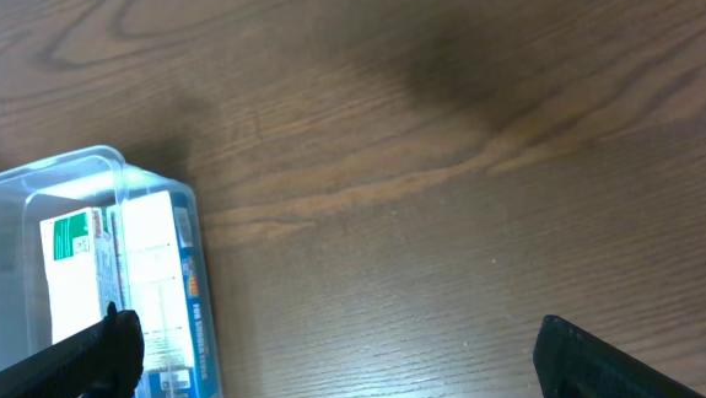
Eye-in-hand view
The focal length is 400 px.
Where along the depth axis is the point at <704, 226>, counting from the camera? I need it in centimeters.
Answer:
That's 26.4 centimeters.
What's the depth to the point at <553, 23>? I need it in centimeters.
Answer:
Roughly 29.7 centimeters from the viewpoint.
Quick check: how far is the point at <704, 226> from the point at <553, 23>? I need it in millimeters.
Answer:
My estimate is 170 millimeters.
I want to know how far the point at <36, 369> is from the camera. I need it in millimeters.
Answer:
I'd estimate 66 millimeters.
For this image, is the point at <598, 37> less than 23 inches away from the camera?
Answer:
Yes
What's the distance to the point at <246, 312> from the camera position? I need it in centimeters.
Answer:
It's 32.5 centimeters away.
